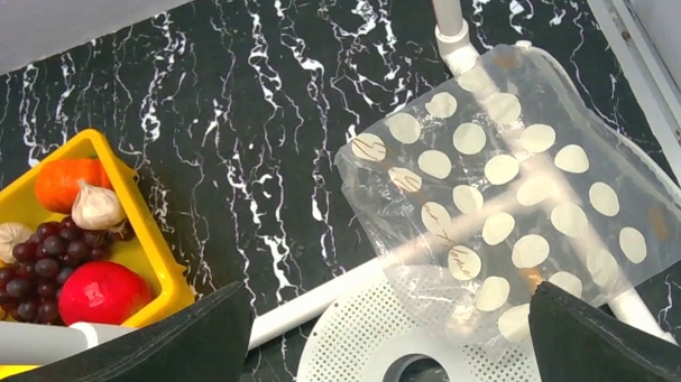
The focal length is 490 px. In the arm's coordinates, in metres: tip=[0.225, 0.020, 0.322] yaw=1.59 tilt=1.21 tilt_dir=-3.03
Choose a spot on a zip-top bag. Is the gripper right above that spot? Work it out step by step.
Zip-top bag: at (517, 186)
Spot straight below the gripper: (464, 355)
Offset right in the picture ≈ 0.052 m
Offset up in the picture ≈ 0.131 m
Picture right, in the arm's axes = (cos(yaw), sin(yaw)) = (cos(1.59), sin(1.59)) = (-0.019, 1.000)
Picture up, in the arm's axes = (-sin(yaw), cos(yaw)) = (-1.000, -0.019)
Move = offset right * picture right + offset up * picture up = 0.052 * (-0.019, 1.000) + 0.131 * (-1.000, -0.019) = (-0.132, 0.050) m
Target = tip + move = (0.225, 0.020) + (-0.132, 0.050) = (0.093, 0.070) m
Distance to move = sqrt((-0.132)^2 + 0.050^2) = 0.141 m
Lined up (within 0.02 m)? 0.141 >= 0.02, so no
